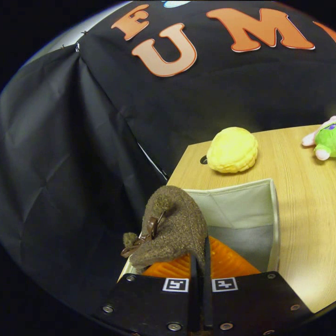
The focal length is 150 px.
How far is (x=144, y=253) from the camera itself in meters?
0.102

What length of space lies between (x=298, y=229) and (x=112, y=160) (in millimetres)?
817

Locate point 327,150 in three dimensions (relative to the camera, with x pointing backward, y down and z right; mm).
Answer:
(-228, -63, 400)

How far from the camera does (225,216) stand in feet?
0.791

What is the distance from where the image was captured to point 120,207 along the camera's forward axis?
749mm

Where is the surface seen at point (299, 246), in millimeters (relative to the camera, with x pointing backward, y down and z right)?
(-174, 177, 244)

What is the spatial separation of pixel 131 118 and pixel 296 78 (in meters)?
0.848

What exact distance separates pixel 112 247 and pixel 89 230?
155mm

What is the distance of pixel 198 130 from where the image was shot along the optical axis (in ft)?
2.470

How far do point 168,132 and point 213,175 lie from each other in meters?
0.472

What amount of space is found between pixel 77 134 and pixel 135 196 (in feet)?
1.589

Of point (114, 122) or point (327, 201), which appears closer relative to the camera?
point (327, 201)

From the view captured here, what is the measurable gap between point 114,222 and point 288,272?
736mm

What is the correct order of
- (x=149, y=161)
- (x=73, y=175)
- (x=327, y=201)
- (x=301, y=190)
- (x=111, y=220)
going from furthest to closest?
(x=149, y=161) → (x=111, y=220) → (x=73, y=175) → (x=301, y=190) → (x=327, y=201)

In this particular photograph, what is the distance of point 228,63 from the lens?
1.424 ft

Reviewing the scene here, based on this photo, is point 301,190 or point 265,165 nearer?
point 301,190

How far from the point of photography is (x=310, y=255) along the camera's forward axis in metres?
0.142

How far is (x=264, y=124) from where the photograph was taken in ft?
1.774

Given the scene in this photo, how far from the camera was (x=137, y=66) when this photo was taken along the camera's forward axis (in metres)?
0.611

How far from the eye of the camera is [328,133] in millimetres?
216

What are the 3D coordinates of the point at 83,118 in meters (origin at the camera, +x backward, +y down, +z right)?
(-0.682, -0.293, -0.463)

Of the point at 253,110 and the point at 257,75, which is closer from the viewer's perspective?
the point at 257,75

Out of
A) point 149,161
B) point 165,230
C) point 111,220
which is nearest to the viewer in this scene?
point 165,230
